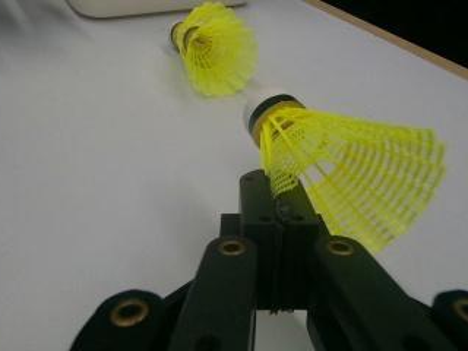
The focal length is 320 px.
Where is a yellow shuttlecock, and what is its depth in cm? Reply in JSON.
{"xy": [214, 41], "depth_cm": 29.1}
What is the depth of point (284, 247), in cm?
8.0
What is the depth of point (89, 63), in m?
0.288
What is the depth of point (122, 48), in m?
0.315
